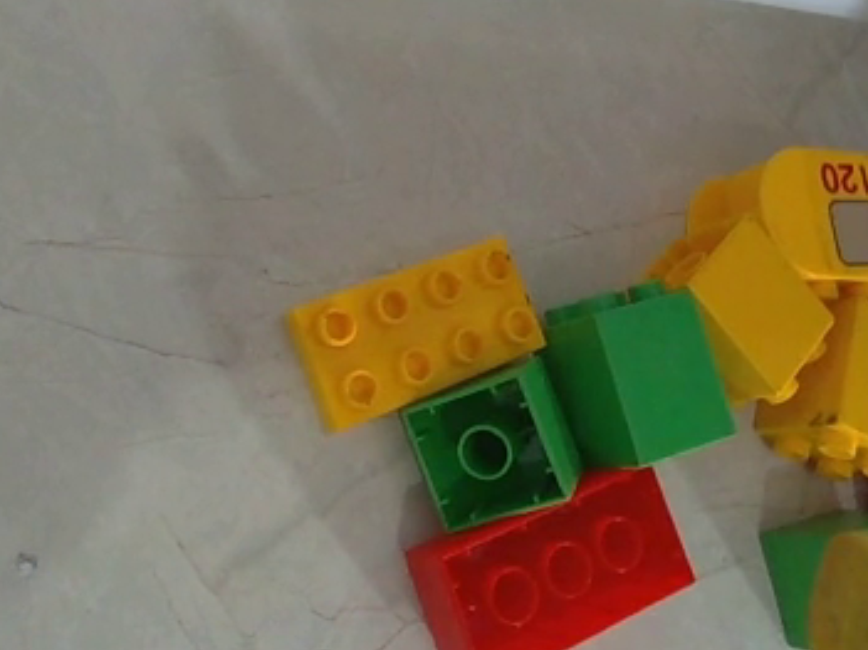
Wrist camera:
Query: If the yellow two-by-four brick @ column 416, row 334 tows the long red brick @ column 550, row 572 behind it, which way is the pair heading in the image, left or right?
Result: left
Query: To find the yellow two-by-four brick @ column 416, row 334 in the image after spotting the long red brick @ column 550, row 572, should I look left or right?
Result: left
